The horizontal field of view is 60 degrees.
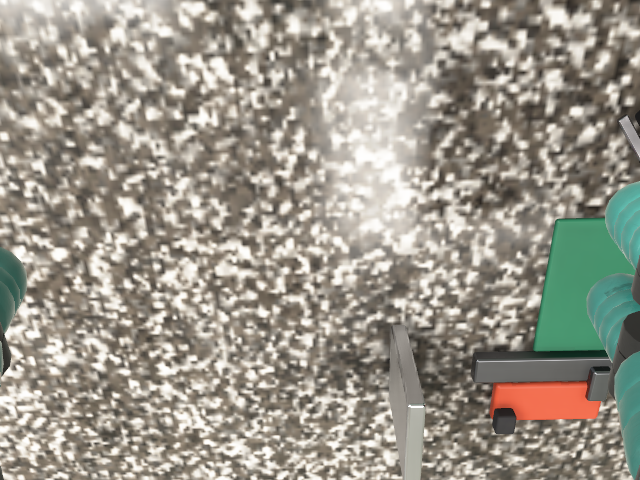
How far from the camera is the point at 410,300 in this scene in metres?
0.349

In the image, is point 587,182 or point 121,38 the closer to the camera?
point 121,38

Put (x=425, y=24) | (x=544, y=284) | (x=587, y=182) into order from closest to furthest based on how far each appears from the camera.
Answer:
(x=425, y=24) < (x=587, y=182) < (x=544, y=284)

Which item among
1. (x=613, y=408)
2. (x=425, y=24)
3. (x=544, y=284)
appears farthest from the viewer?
(x=613, y=408)

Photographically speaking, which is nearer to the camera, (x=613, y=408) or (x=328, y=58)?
(x=328, y=58)

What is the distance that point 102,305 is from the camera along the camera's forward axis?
35.0 cm

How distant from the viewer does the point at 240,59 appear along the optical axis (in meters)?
0.285

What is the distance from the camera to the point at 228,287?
345 millimetres

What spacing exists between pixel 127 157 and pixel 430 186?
0.564ft

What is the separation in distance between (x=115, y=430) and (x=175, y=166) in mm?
208

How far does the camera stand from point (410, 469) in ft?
1.015

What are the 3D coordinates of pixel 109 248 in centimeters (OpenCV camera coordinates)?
(-12.7, 0.5, 33.3)

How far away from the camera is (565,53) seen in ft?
0.934

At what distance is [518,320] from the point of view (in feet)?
1.168

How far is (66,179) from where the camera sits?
31.3cm

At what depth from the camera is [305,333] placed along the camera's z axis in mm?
360

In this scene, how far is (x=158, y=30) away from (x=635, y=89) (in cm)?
25.1

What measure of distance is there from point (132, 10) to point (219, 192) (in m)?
0.103

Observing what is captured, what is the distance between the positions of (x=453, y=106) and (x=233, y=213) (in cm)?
13.7

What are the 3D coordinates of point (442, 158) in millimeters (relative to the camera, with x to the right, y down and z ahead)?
(69, -46, 309)

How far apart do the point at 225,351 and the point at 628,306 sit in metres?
0.286

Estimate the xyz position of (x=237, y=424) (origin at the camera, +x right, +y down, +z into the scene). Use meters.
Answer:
(-0.059, 0.132, 0.394)

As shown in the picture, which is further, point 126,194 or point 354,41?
point 126,194
